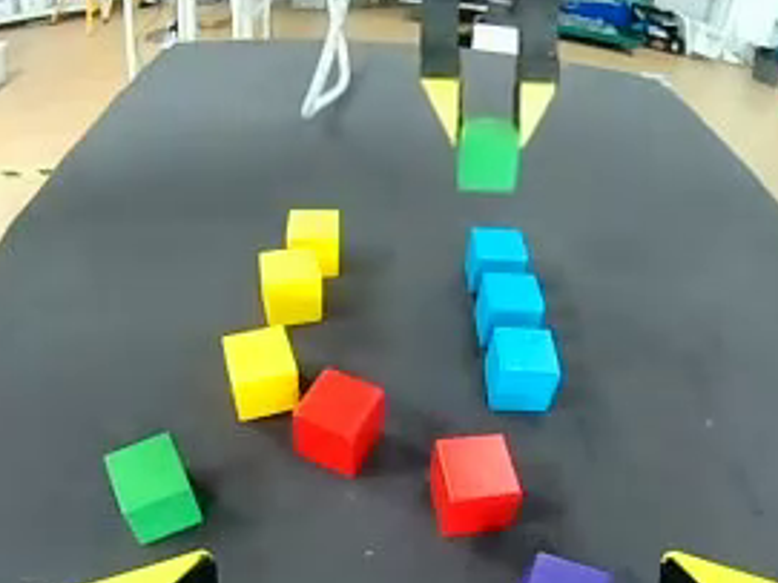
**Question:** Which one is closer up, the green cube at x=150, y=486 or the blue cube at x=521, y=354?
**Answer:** green cube

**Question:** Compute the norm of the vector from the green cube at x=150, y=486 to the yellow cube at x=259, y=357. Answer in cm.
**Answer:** 8.1

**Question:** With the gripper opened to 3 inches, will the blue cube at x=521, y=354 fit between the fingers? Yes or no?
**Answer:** yes

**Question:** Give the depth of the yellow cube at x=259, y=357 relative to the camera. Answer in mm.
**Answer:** 265

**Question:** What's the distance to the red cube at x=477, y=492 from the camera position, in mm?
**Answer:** 232

